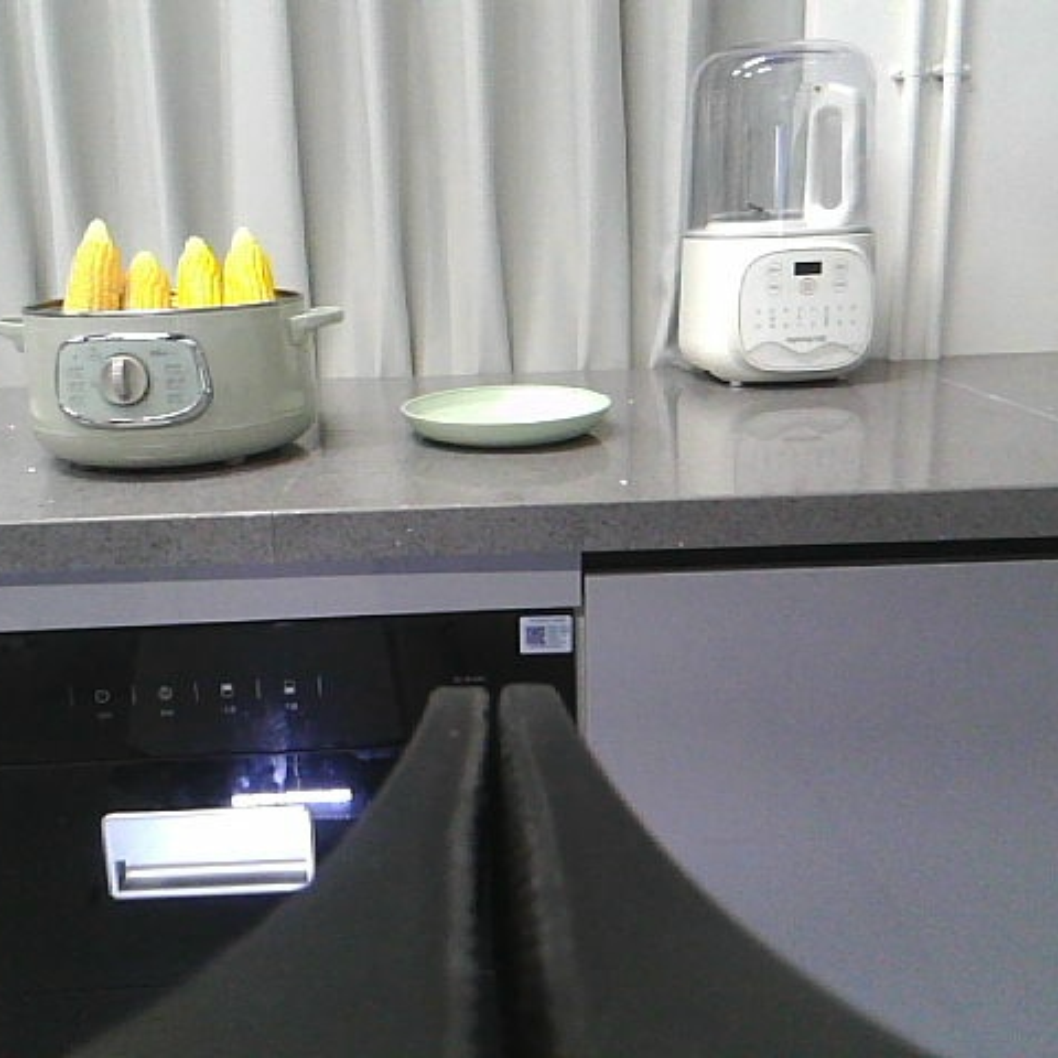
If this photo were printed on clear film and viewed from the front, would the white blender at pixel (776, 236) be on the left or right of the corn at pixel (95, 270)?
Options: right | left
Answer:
right
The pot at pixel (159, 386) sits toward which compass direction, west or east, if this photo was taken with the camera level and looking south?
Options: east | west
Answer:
east
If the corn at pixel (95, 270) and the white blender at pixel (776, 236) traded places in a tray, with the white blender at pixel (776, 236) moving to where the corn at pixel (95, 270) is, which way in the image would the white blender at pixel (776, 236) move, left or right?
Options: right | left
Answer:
left
